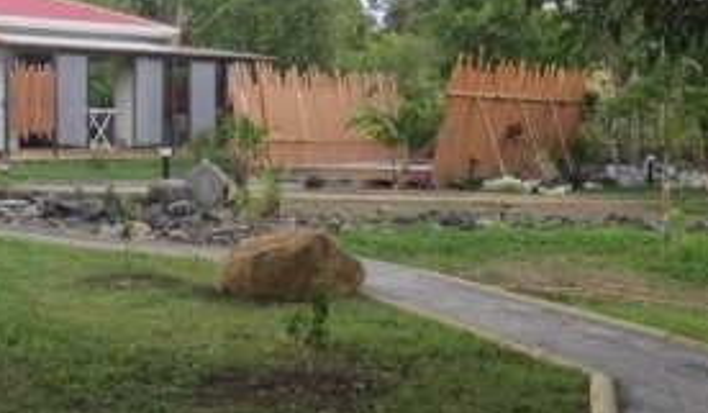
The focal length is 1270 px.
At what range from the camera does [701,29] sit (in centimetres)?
593

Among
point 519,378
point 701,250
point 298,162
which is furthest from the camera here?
point 298,162

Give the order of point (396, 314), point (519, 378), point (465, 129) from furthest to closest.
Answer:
point (465, 129) > point (396, 314) > point (519, 378)

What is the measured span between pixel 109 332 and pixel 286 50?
28.3 m

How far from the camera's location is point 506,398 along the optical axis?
6.62 metres

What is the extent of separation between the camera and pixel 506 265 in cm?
1260

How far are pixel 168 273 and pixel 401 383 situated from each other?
14.1 ft

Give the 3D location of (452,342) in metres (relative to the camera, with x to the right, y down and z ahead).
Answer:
(0.61, 0.85, 8.08)

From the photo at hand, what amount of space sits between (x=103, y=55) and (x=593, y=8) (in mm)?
23322

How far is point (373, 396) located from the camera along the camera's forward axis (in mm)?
6440

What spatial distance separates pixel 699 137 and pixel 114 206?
13145 mm

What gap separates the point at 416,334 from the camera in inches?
326

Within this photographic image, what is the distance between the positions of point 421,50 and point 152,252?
73.6ft

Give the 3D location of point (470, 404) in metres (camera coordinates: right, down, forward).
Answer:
(0.57, 0.98, 6.45)

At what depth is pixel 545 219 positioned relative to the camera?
55.7 feet

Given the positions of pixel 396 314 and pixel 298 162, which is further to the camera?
pixel 298 162

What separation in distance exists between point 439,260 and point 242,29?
78.2 feet

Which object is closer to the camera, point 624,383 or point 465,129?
point 624,383

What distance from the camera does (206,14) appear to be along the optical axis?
1473 inches

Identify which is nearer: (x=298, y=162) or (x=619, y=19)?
(x=619, y=19)

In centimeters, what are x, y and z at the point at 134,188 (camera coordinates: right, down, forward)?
(-337, -28, 1926)

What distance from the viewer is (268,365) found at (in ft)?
22.7

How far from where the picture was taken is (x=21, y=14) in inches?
1103
